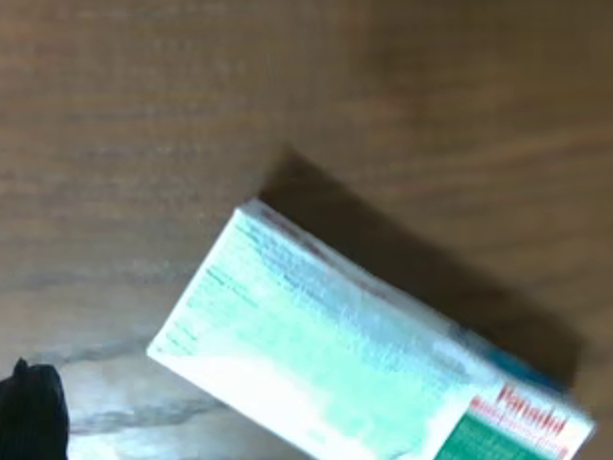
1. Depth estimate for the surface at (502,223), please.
approx. 20.2 cm
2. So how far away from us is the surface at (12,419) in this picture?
approx. 9.0 cm
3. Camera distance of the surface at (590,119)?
approx. 19.5 cm
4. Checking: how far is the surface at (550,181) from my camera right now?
approx. 19.9 cm
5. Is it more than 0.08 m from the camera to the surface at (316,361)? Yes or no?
yes
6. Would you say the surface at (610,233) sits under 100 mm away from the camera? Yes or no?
no
